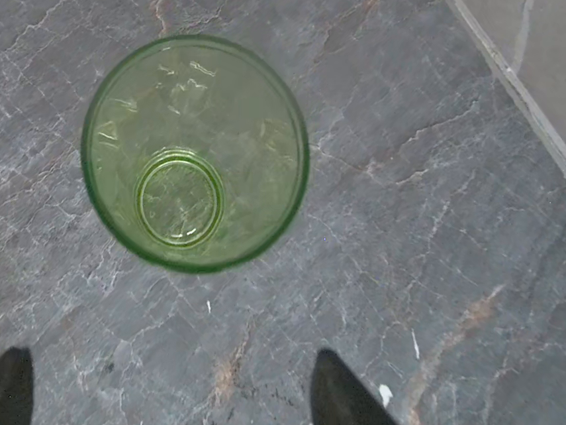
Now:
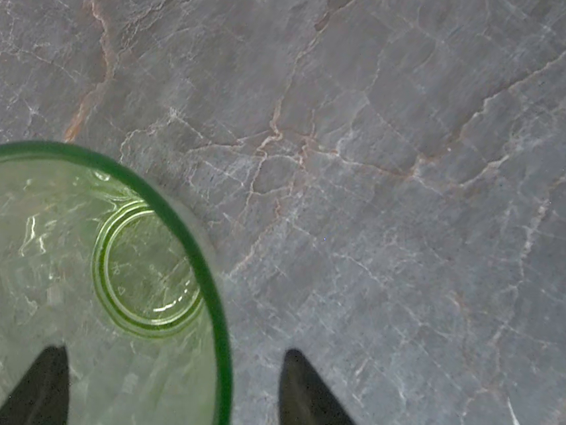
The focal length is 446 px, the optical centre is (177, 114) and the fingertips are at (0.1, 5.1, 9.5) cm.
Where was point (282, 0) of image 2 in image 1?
[293, 38]
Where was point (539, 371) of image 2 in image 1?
[433, 313]
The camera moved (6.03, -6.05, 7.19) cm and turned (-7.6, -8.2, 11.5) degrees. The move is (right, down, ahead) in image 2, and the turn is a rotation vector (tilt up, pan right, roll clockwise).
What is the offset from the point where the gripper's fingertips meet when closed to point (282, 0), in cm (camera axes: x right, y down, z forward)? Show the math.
In image 1: (293, 38)
Lens distortion: small
With the camera's turn undone = (293, 38) rotated by (7.6, 8.2, -11.5) degrees = (344, -60)
Shift in x = 344 - 282 = 62 px
Pixels from centre = 344 - 177 = 167 px
Depth = (focal length × move right - pixels from centre × move ahead) / shift = (446 × 6.03 - 167 × 7.19) / 62 = (2689.38 - 1200.73) / 62 = 1488.65 / 62 = 24.0 cm
Right of the camera ≈ 5.7 cm
Down from the camera ≈ -5.7 cm
Offset = (right, down, depth) - fingertips = (5.7, -5.7, 24.0) - (0.1, 5.1, 9.5) = (5.6, -10.8, 14.5) cm
Would the fingertips close on that exact spot? no
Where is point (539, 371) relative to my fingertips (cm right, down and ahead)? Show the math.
In image 1: (433, 313)
Lens distortion: small
With the camera's turn undone = (433, 313) rotated by (7.6, 8.2, -11.5) degrees = (544, 199)
Shift in y = 199 - 371 = -172 px
Pixels from centre = 199 - 114 = 85 px
Depth = (focal length × move down - pixels from centre × move ahead) / shift = (446 × (-6.05) - 85 × 7.19) / (-172) = (-2698.3 - 611.15) / (-172) = -3309.45 / (-172) = 19.2 cm
Right of the camera ≈ 15.7 cm
Down from the camera ≈ 10.3 cm
Offset = (right, down, depth) - fingertips = (15.7, 10.3, 19.2) - (0.1, 5.1, 9.5) = (15.6, 5.2, 9.7) cm
Would the fingertips close on that exact spot? no
